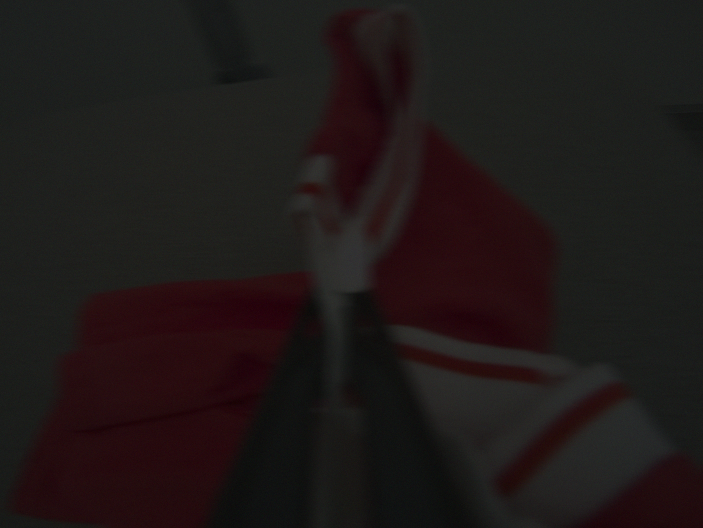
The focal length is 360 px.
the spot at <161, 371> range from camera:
0.19 meters
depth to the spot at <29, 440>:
0.20 meters
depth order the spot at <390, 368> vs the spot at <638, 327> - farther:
the spot at <638, 327>
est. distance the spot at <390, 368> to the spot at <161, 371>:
0.17 meters
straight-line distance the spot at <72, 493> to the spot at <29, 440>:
0.06 meters
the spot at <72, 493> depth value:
0.18 meters
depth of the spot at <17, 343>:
0.23 meters
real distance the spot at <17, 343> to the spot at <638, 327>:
0.40 meters
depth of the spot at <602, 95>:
0.32 meters
